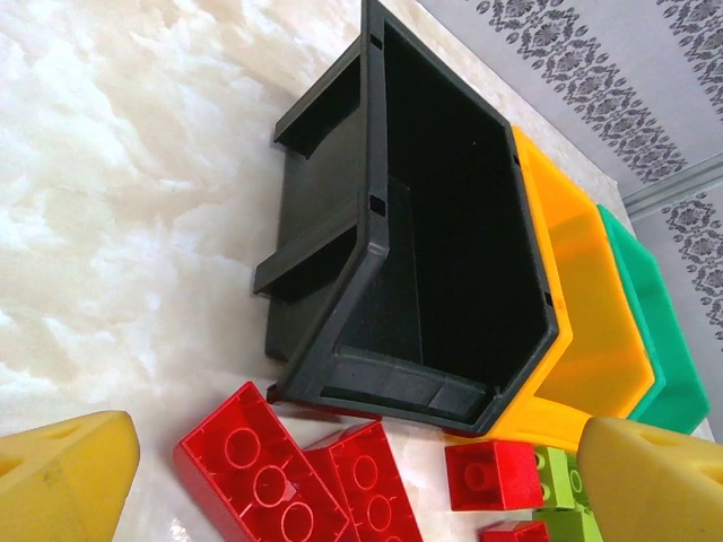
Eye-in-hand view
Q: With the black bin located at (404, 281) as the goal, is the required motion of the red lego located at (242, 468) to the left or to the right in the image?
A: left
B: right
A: B
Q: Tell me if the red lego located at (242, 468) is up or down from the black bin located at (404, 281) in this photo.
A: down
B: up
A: A
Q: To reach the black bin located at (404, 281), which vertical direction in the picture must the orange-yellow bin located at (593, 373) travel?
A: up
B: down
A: A
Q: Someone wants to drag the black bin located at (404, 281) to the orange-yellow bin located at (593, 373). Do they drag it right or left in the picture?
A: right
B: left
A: A
